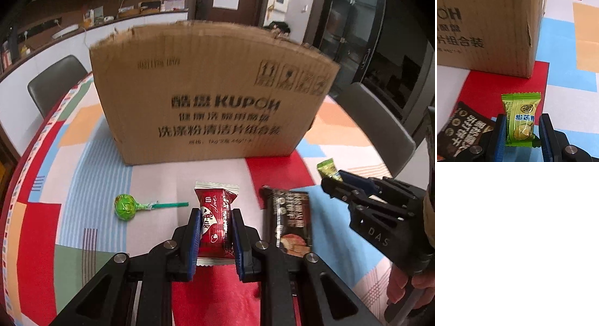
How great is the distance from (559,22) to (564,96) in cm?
14.1

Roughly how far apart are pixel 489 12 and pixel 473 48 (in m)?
0.051

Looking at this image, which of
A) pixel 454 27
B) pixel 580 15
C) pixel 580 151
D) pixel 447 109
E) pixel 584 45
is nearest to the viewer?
pixel 580 151

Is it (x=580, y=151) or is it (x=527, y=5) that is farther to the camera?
(x=527, y=5)

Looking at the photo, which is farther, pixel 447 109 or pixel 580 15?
pixel 580 15

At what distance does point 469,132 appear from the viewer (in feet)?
0.448

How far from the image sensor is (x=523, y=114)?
0.113 m

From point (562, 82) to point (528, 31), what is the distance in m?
0.082

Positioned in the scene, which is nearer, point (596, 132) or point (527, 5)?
point (527, 5)

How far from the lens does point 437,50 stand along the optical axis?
177mm

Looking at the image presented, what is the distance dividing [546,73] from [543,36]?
68 millimetres

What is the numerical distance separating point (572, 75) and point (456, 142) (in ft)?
0.481

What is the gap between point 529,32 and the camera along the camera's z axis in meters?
0.129

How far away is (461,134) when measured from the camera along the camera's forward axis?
0.135 m

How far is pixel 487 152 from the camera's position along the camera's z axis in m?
0.075

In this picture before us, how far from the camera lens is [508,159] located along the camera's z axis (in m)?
0.136

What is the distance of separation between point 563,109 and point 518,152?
0.063 meters

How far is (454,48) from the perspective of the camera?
0.541 feet

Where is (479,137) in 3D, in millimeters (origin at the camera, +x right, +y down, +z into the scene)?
(-34, 49, 134)

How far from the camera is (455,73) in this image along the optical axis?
0.196 metres

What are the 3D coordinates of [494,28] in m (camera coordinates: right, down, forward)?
(-0.020, -0.044, 0.132)

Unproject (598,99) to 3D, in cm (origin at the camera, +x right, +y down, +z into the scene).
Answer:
(9.0, 2.2, 16.7)

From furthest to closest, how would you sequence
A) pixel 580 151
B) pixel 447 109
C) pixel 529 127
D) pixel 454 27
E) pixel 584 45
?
pixel 584 45 → pixel 447 109 → pixel 454 27 → pixel 529 127 → pixel 580 151
